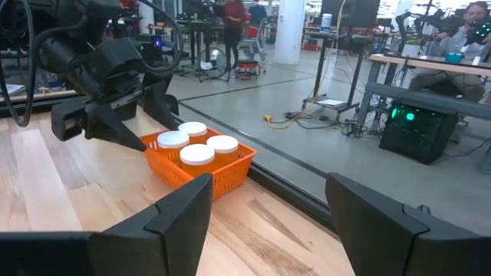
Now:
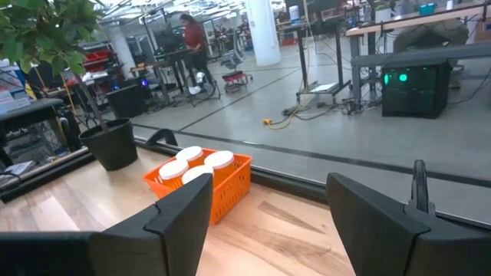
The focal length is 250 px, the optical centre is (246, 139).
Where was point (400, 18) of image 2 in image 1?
[425, 59]
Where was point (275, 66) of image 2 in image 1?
[290, 66]
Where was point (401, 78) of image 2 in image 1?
[408, 116]
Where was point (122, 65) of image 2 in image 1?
[141, 18]
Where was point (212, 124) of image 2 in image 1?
[214, 104]
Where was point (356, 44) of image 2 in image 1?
[376, 70]
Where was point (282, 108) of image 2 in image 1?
[286, 110]
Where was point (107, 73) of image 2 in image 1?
[123, 22]
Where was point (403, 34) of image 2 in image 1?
[423, 74]
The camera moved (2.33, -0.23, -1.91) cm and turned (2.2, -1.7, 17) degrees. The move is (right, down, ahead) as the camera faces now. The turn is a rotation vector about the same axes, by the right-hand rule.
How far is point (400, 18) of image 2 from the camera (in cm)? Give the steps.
In image 1: (425, 59)
Lens distortion: small
Without the rotation = (425, 59) rotated by (-2.2, 1.7, -17) degrees = (403, 18)
Shift in x = 403 - 400 = 3 px, too small to triangulate
Depth ≈ 222.2 cm
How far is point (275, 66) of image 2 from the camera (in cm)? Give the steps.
In image 1: (290, 66)
Lens distortion: small
Without the rotation = (290, 66) rotated by (-2.2, 1.7, -17) degrees = (275, 65)
Shift in y = 65 - 66 = -1 px, too small to triangulate
Depth ≈ 516.6 cm
